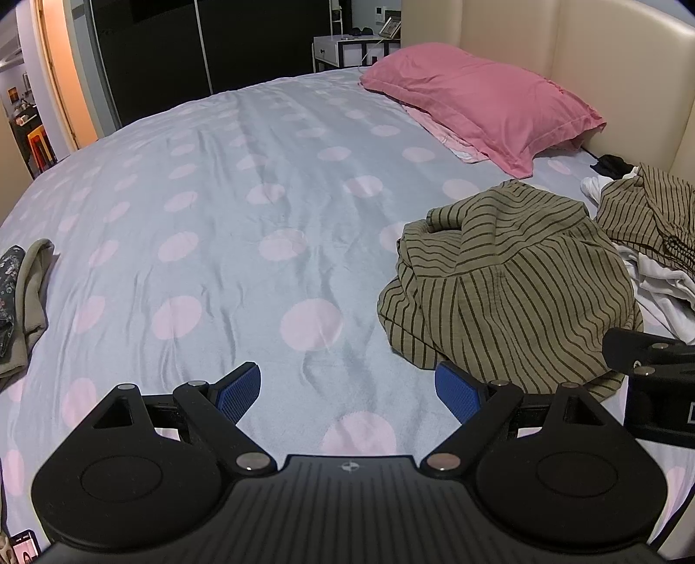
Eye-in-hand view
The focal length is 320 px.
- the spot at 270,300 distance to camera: 34 centimeters
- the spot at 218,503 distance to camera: 5 centimeters
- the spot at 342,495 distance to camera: 5 centimeters
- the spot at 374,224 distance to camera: 41 centimeters
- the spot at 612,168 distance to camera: 48 centimeters
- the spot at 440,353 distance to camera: 29 centimeters
